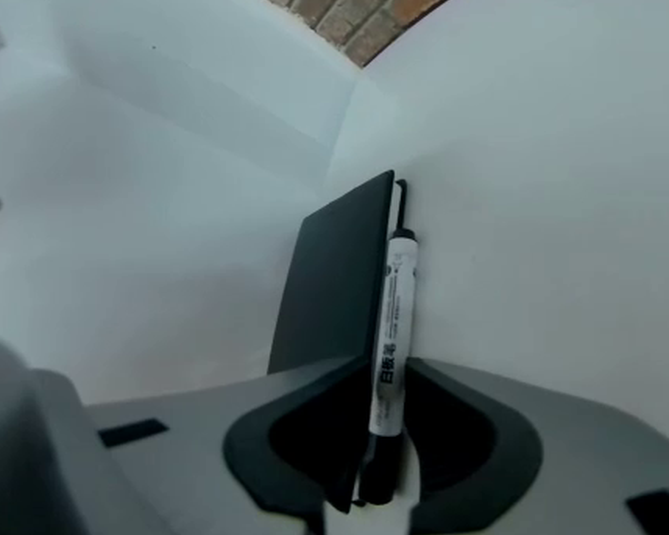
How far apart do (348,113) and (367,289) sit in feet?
1.01

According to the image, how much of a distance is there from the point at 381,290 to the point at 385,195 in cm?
6.0

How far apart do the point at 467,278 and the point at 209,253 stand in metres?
0.26

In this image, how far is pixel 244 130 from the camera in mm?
280

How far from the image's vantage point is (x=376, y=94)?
257mm

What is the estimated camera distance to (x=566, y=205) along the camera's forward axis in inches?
2.51

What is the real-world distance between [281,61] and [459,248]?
38.7cm

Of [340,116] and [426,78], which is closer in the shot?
[426,78]

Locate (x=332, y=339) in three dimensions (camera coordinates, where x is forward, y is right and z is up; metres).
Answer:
(0.146, -0.002, -0.044)

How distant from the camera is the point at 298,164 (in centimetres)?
31.6

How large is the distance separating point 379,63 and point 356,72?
2.92 inches

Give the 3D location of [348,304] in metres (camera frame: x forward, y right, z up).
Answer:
(0.141, 0.008, -0.022)

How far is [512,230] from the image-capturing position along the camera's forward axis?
0.274 feet

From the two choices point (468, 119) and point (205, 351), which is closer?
point (468, 119)

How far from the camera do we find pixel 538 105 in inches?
3.06

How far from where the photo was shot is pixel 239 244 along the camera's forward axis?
278 millimetres

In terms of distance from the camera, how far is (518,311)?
0.244 feet

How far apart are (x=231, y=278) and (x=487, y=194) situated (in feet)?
0.87

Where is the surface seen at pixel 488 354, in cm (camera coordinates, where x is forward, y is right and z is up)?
(8.0, 6.1, -3.7)

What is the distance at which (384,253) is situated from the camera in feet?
0.44

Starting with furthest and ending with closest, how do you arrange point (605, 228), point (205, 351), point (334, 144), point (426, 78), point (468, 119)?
point (334, 144) → point (205, 351) → point (426, 78) → point (468, 119) → point (605, 228)

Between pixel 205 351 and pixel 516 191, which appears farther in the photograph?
pixel 205 351

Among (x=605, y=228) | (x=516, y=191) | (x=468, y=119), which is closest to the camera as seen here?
(x=605, y=228)
